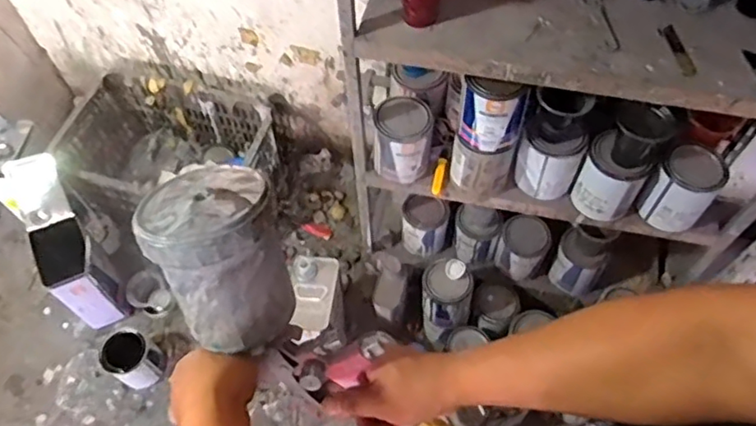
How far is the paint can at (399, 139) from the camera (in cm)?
110.2
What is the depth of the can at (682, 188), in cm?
103.9
